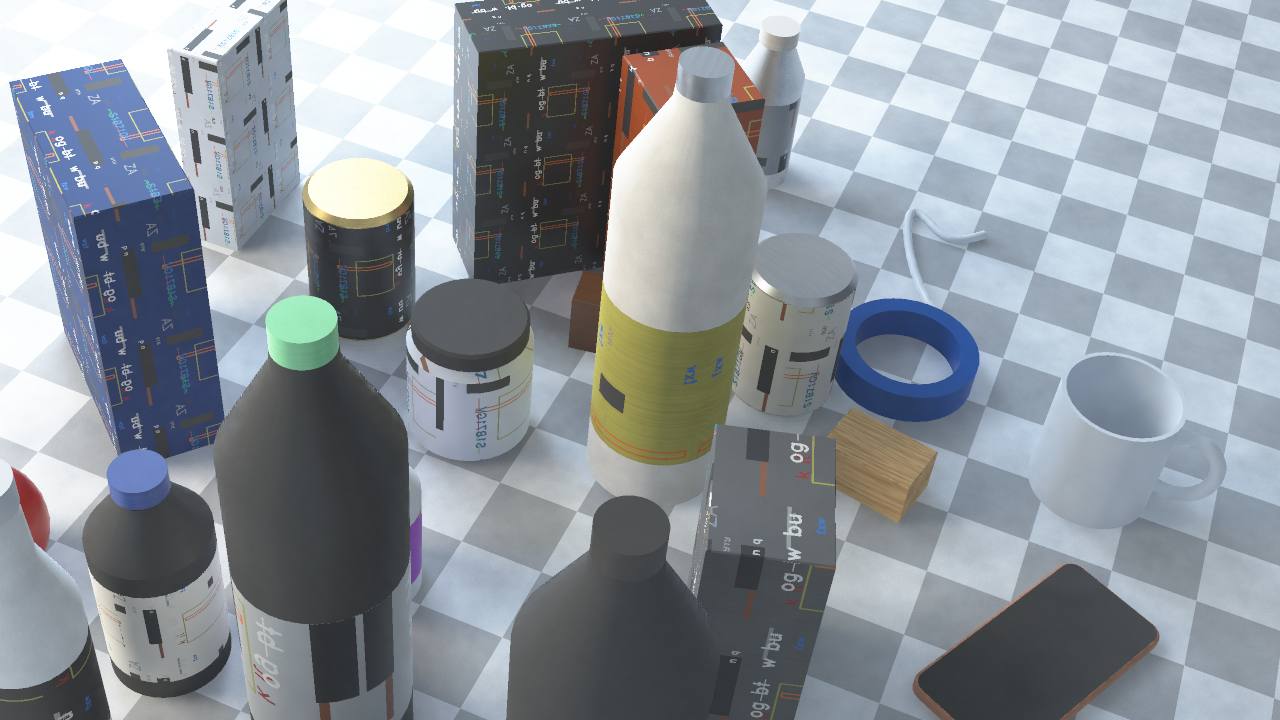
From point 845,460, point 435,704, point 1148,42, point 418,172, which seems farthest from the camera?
point 1148,42

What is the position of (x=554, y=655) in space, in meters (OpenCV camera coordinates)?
(-0.034, 0.118, 0.633)

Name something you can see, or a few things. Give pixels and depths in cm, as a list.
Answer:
- can (361, 245): 104.9 cm

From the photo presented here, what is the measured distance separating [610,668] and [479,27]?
549 mm

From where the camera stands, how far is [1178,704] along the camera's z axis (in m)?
0.952

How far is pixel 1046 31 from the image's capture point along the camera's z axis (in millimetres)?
1495

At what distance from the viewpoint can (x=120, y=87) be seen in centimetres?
95.5

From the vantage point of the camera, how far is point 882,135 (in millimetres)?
1350

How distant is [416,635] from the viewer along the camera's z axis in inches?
36.97

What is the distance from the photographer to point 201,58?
3.470 feet

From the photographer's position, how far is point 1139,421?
106.8 cm

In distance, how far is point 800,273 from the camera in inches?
40.87

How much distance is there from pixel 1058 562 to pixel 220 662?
0.525 metres

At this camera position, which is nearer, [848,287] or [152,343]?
[152,343]

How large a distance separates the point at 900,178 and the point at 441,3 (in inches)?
17.71

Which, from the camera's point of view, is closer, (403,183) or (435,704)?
(435,704)

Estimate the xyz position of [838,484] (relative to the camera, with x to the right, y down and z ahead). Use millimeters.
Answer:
(131, 82, 1048)

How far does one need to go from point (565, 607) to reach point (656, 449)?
0.364 metres
